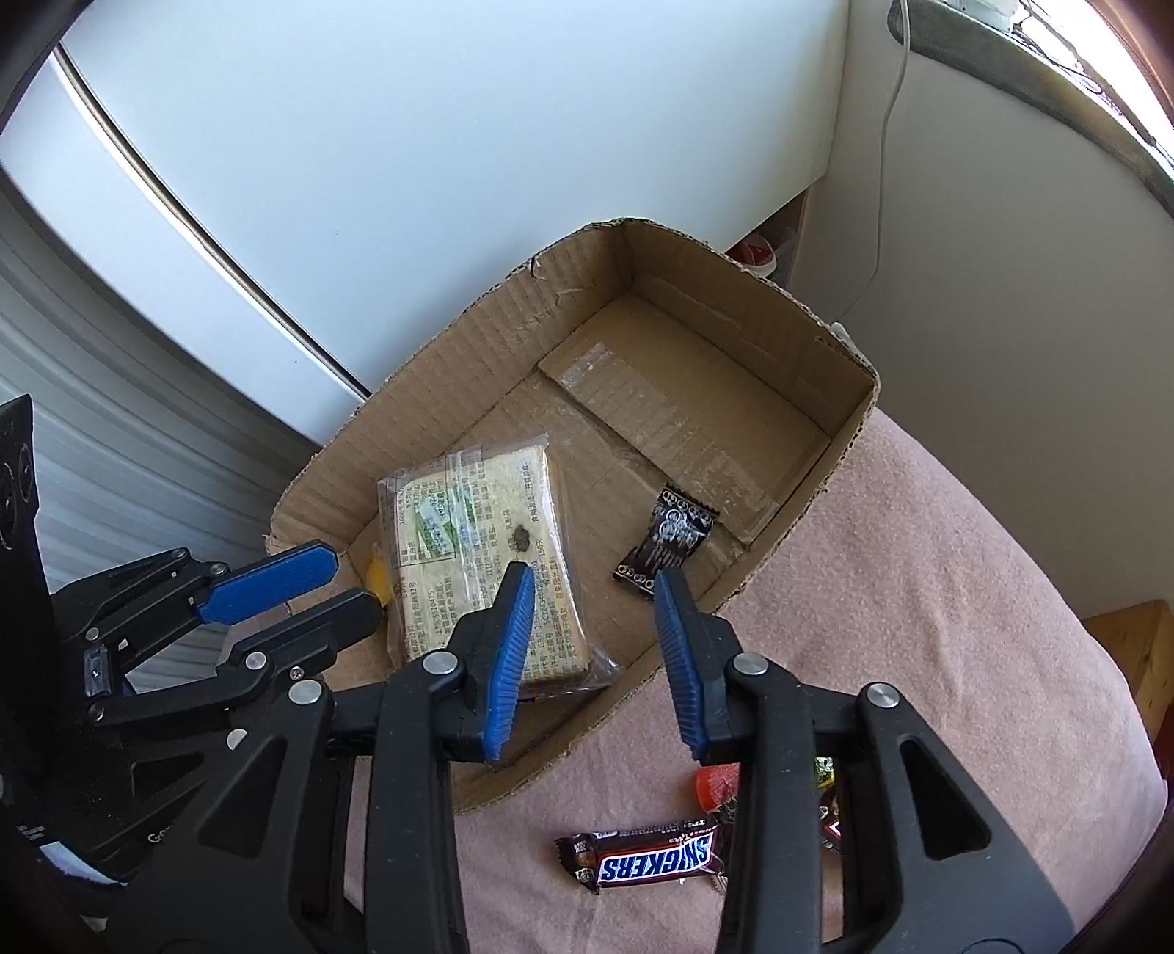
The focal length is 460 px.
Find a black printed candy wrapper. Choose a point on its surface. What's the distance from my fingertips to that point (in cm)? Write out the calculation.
Where the fingertips would meet: pixel (590, 594), depth ≈ 12.9 cm
Black printed candy wrapper: pixel (679, 528), depth ≈ 20.9 cm
Ahead = object depth − fingertip depth = 20.9 − 12.9 = 8.0 cm
Right of the fingertips ≈ 4.2 cm
Down from the fingertips ≈ -0.9 cm
Straight-line distance = √(ahead² + right² + down²) = √(8.0² + 4.2² + (-0.9)²) = 9.1 cm
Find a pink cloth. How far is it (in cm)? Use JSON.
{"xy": [899, 581], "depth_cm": 18.4}
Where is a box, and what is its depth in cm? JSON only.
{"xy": [658, 362], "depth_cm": 24.7}
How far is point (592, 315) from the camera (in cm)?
26.6
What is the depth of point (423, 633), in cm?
17.2
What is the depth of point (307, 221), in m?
0.155
